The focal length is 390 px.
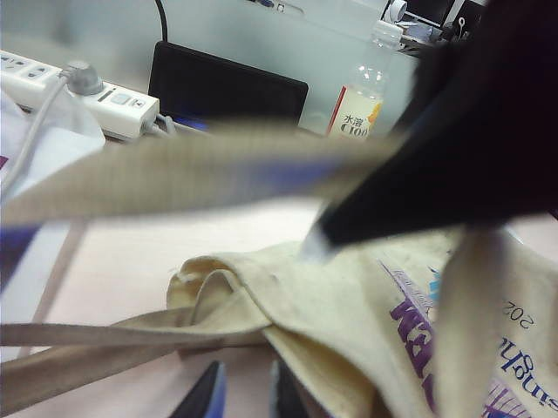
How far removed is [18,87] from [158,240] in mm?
246

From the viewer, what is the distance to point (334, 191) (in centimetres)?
14.2

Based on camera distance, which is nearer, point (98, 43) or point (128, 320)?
point (128, 320)

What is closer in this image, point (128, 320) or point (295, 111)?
point (128, 320)

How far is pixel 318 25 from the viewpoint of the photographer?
59.8cm

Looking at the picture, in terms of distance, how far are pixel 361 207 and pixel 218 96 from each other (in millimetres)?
496

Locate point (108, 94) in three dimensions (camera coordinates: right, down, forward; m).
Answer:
(-0.199, -0.129, 0.444)

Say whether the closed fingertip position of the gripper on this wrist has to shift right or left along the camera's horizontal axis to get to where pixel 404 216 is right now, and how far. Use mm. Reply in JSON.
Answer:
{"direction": "right", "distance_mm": 50}

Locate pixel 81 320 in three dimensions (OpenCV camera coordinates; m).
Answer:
(-0.131, 0.071, 0.254)

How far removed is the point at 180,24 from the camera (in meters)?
0.561

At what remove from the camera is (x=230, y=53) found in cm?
59.7

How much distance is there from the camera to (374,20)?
0.740 m

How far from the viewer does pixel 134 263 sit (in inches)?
12.18

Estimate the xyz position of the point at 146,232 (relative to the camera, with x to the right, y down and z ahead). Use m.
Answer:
(-0.122, 0.019, 0.344)

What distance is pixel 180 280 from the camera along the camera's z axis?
27.6 centimetres

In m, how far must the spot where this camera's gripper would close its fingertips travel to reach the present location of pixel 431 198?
0.082

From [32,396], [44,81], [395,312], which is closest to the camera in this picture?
[32,396]

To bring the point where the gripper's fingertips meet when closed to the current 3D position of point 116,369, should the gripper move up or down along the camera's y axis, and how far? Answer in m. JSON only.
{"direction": "down", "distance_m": 0.055}

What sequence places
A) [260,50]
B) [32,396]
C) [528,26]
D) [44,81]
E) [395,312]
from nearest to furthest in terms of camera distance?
[528,26] < [32,396] < [395,312] < [44,81] < [260,50]

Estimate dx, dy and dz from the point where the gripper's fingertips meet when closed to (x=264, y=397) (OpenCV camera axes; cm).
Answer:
(-0.5, 8.1, 15.7)

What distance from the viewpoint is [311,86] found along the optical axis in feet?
2.138

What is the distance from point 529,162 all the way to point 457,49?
2.27 inches

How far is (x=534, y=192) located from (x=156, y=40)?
56.1cm

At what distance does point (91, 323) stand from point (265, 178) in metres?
0.185

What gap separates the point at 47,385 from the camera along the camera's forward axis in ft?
0.679

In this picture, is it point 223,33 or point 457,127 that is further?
point 223,33

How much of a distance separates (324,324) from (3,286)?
0.194 meters
